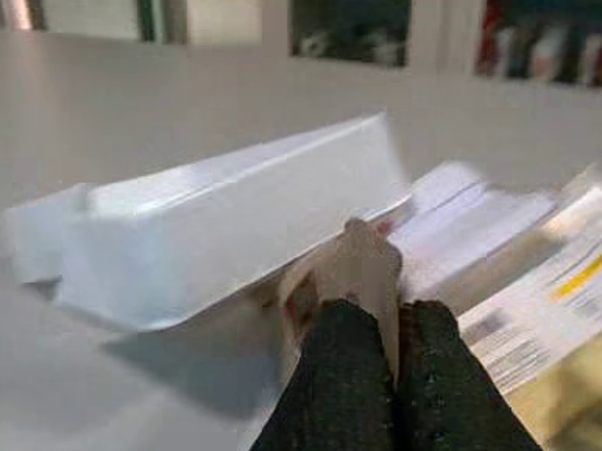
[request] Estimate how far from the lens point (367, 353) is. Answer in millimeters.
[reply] 78 millimeters
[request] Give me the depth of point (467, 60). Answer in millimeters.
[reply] 1099 millimeters
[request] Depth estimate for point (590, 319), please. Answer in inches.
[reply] 6.4 inches
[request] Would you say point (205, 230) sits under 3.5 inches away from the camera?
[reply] no
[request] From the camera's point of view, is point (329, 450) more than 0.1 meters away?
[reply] no
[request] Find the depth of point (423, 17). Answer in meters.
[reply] 1.104 meters
